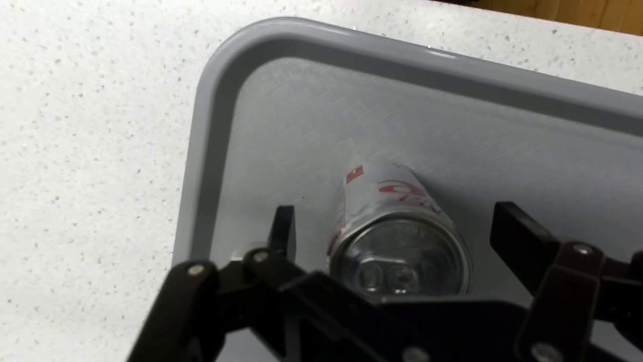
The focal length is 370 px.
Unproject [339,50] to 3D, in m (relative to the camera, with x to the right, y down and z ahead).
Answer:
(0.009, -0.073, 0.212)

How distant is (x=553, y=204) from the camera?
233 millimetres

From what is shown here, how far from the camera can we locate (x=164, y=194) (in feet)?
0.83

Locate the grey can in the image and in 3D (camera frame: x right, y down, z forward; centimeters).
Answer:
[373, 193], at (2.1, 0.7, 15.6)

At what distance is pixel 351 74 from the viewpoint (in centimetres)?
22.5

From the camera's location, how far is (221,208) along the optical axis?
0.25 meters

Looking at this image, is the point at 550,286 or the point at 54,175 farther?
the point at 54,175

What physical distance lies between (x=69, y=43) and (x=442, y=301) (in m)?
0.27

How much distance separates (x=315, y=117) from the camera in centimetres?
23.2

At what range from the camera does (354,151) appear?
0.770 ft

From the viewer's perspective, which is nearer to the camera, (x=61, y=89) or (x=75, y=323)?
(x=61, y=89)

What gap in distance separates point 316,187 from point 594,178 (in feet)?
0.57

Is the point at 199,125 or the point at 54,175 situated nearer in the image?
the point at 199,125

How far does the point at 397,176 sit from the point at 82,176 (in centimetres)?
21.5

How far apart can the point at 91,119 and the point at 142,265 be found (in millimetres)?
107

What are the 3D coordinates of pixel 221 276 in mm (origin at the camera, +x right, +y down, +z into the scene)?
(-31, 30, 111)

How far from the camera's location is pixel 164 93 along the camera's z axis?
23.8cm

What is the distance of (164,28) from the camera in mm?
230
